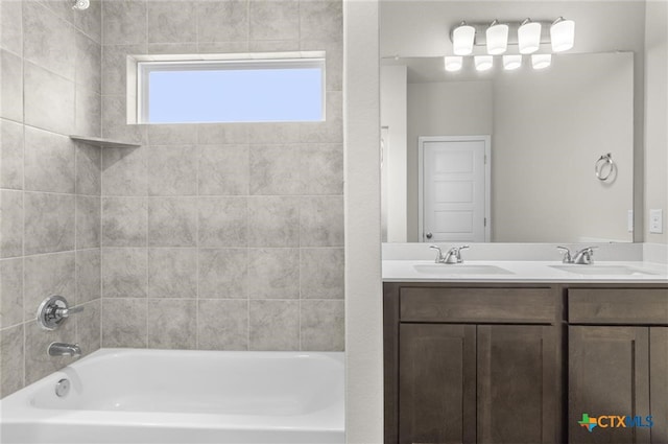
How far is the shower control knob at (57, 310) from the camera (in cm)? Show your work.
Edges: (46, 330), (82, 305)
Physical size ~ 19.9 cm
Size in pixels = sqrt((82 - 46)**2 + (330 - 305)**2) = 44 px
Focal length ~ 450 px
Depth = focal length * physical size / size in pixels = 450 * 19.9 / 44 = 203.5 cm
